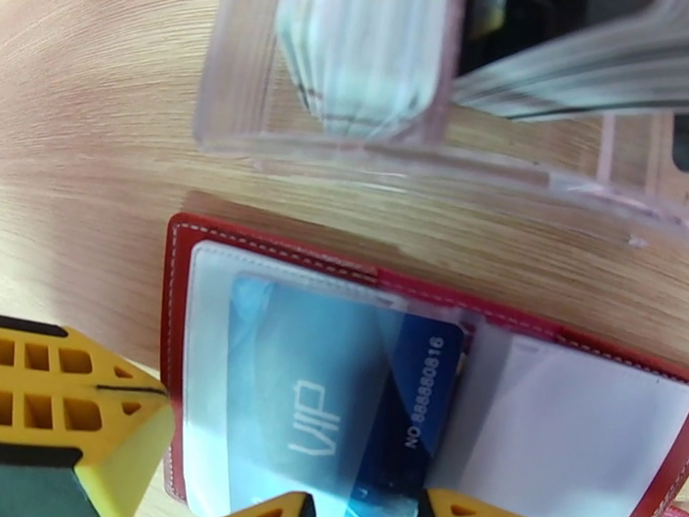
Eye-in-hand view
Input: Which way should the gripper drift, left or right, to steer clear of the dark red card holder located at (184, 289)?
Output: right
Input: In standard image coordinates, is the x value of the dark red card holder located at (184, 289) less than half the image width?
Output: yes
